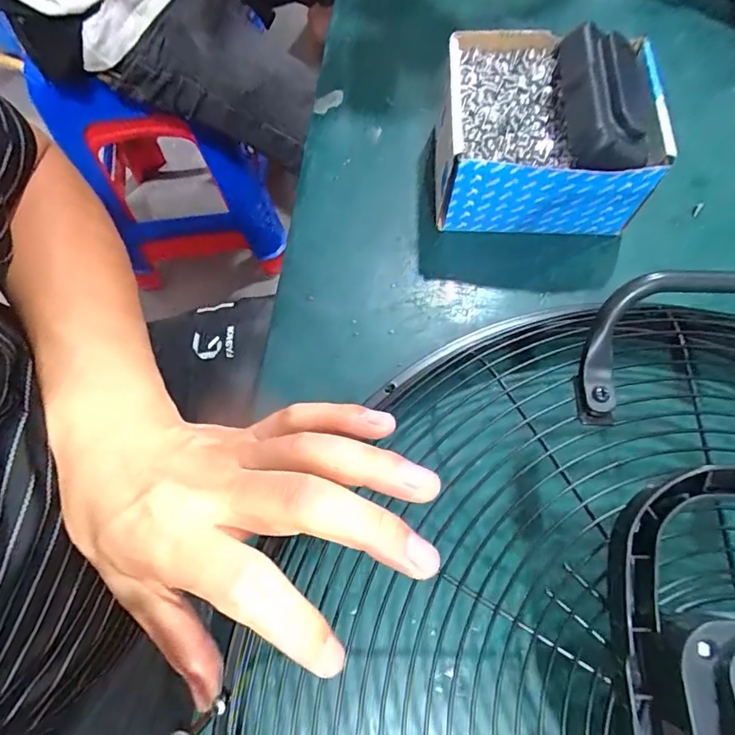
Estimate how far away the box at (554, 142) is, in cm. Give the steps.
Edge pixels: (433, 132), (673, 132)
Actual span ≈ 16.1 cm
Span in the image = 673 - 433 = 240 px
Focal length ≈ 500 px
Distance = focal length * actual span / span in the image = 500 * 16.1 / 240 = 33.5 cm
